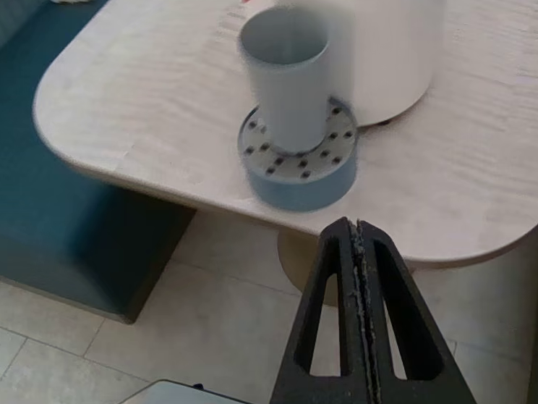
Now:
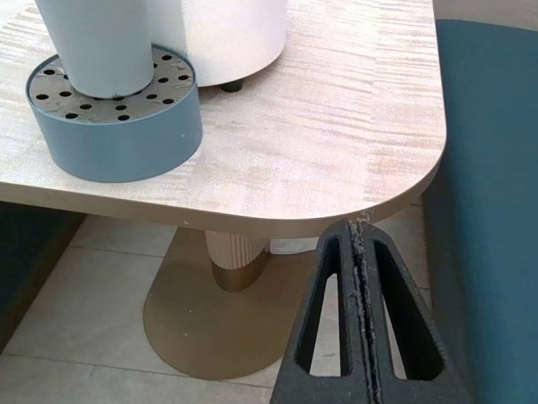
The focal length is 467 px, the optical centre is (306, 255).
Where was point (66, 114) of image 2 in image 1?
[266, 170]
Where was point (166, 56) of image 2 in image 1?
[336, 110]
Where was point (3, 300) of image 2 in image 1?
[173, 221]
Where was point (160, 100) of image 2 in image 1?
[330, 159]
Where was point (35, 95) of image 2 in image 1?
[244, 149]
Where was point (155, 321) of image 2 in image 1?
[287, 247]
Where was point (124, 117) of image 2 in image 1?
[306, 175]
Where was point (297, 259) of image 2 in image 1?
hidden
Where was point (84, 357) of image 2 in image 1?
[230, 271]
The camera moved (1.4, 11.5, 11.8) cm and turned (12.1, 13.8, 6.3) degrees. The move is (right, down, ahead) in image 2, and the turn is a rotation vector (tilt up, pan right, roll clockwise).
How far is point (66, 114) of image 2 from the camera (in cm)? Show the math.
Match in image 1: (266, 170)
Lens distortion: small
Without the rotation = (266, 170) rotated by (-12.1, -13.8, -6.3) degrees = (145, 279)
Shift in y = 279 - 114 = 165 px
Pixels from centre = 279 - 255 = 24 px
Depth = (focal length × move down - pixels from centre × move ahead) / shift = (467 × 11.5 - 24 × 11.8) / 165 = (5370.5 - 283.2) / 165 = 5087.3 / 165 = 30.8 cm
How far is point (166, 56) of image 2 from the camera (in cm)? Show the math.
Match in image 1: (336, 110)
Lens distortion: small
Without the rotation = (336, 110) rotated by (-12.1, -13.8, -6.3) degrees = (213, 215)
Shift in y = 215 - 56 = 159 px
Pixels from centre = 215 - 255 = -40 px
Depth = (focal length × move down - pixels from centre × move ahead) / shift = (467 × 11.5 - (-40) × 11.8) / 159 = (5370.5 - (-472)) / 159 = 5842.5 / 159 = 36.7 cm
